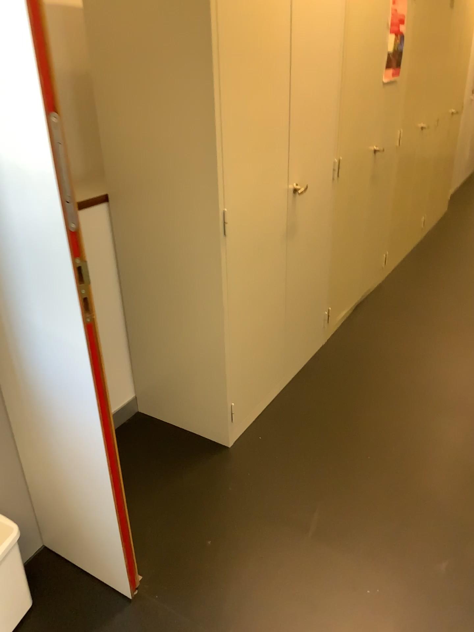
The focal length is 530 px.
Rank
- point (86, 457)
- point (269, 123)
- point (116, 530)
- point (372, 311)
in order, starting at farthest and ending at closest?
point (372, 311) > point (269, 123) > point (116, 530) > point (86, 457)

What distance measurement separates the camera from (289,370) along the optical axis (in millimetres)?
2578

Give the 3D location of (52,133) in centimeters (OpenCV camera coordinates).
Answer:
(-35, -33, 100)

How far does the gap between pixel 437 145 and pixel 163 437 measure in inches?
139

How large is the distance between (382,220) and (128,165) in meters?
2.06

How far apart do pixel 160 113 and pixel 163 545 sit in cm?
142

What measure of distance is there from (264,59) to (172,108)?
1.24 ft

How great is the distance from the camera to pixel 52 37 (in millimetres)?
1968

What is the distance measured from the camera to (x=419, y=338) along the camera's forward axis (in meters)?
2.93

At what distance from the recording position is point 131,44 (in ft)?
5.42

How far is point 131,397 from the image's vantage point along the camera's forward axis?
2.38 metres

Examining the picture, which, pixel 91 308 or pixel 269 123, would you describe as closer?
pixel 91 308

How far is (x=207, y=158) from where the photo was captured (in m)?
1.67

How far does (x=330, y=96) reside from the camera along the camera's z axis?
232 cm

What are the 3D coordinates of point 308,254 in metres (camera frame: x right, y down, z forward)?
(0.34, -0.26, 2.47)

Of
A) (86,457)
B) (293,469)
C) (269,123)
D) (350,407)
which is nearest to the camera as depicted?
(86,457)

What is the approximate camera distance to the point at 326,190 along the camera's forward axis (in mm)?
2488

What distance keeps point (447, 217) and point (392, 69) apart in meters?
2.18

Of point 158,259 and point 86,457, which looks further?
point 158,259

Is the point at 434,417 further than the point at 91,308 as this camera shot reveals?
Yes

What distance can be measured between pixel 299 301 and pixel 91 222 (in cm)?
103

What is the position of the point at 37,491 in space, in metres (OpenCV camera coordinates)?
(-0.62, 0.57, 1.64)

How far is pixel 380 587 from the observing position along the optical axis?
5.19 feet
